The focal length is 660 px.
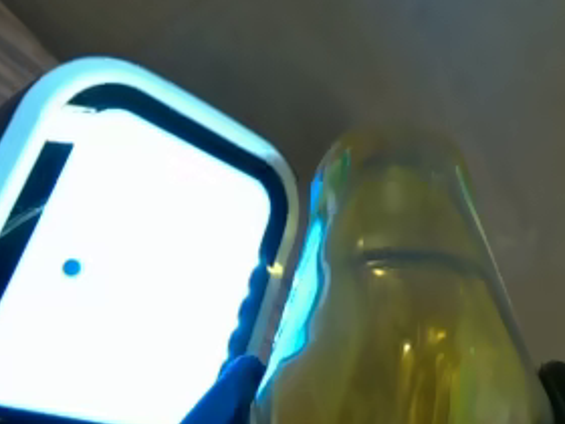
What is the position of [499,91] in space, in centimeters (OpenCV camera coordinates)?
(7.6, -4.2, 22.0)

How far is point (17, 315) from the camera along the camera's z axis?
161 mm

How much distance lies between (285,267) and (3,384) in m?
0.080

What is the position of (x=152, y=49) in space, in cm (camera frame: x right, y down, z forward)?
(-4.9, -6.4, 26.5)

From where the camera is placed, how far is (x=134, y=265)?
17.7 cm

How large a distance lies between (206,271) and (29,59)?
0.135 metres

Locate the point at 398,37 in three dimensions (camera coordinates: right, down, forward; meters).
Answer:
(0.040, -0.061, 0.221)

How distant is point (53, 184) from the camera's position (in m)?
0.166

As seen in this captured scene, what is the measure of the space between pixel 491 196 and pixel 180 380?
136 millimetres

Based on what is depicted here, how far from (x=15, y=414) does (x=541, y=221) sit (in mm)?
186

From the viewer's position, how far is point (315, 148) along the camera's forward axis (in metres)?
0.268

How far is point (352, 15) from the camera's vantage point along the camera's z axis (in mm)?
223

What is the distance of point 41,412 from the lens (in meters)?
0.161

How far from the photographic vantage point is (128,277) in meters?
0.176

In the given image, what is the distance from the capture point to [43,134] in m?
0.165

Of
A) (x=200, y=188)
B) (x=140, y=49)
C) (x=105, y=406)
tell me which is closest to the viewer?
(x=105, y=406)

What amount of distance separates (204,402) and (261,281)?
11.7cm

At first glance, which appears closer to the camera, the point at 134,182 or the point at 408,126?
the point at 134,182

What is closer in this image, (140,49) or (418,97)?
(418,97)

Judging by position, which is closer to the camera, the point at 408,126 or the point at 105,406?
the point at 105,406

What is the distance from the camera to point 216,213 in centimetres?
19.3

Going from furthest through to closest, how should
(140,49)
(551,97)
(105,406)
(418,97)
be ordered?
(140,49), (418,97), (551,97), (105,406)

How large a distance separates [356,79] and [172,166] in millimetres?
87
